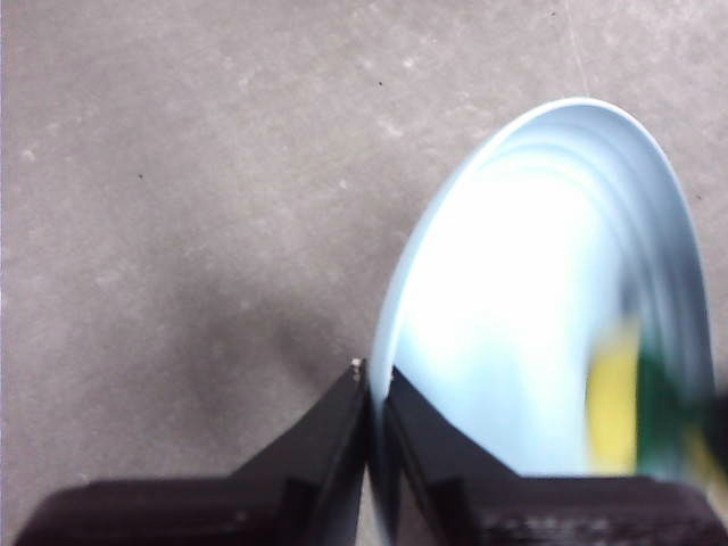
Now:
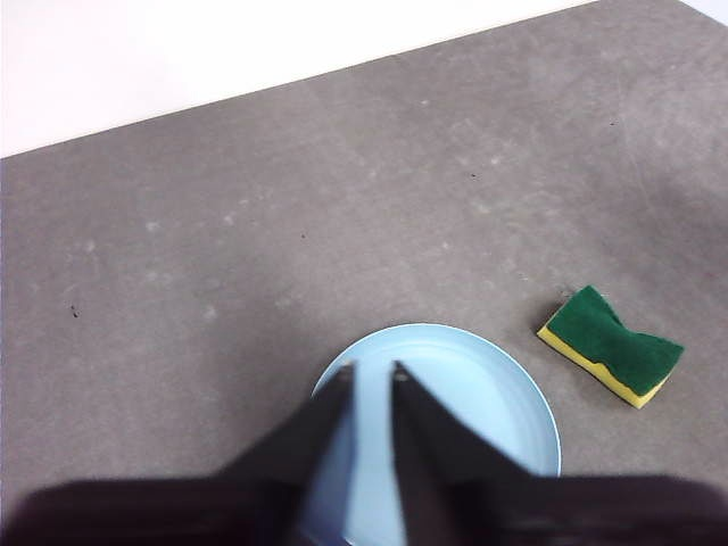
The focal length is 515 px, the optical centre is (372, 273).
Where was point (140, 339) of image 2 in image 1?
out of view
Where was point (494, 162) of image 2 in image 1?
[408, 64]
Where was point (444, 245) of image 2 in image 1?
[341, 182]
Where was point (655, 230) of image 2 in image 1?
hidden
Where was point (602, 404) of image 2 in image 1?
hidden
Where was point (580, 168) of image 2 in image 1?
[515, 73]
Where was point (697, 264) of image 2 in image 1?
hidden
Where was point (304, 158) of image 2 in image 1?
[145, 59]
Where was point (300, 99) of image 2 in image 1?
out of view
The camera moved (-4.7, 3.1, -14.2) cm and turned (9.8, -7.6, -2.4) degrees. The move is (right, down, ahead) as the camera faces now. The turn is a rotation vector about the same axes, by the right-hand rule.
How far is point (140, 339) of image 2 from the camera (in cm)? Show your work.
Match in image 1: out of view, so can't triangulate
Depth by eye ≈ 49.5 cm
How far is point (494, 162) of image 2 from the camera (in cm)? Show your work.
Match in image 1: (408, 64)
Lens distortion: small
With the camera's turn undone = (408, 64) rotated by (-9.8, 7.6, 2.4) degrees = (481, 161)
Disparity in x = 481 − 494 = -13 px
Pixels from centre = 481 − 372 = 109 px
Depth = (focal length × move right − pixels from centre × move ahead) / disparity = (515 × (-4.7) − 109 × (-14.2)) / (-13) = (-2420.5 − (-1547.8)) / (-13) = -872.7 / (-13) = 67.1 cm
